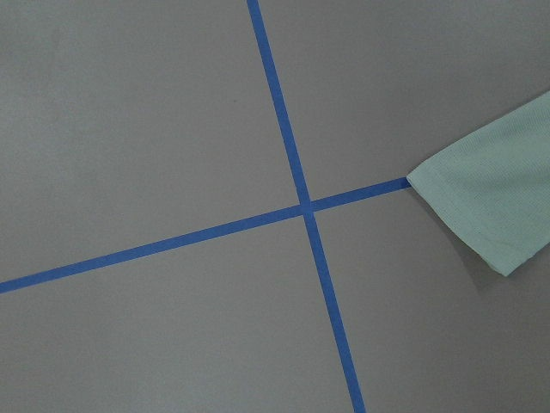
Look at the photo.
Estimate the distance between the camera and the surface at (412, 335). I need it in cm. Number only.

34.9

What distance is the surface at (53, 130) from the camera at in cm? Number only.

38.2

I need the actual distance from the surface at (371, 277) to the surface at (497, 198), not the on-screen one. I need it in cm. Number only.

12.7

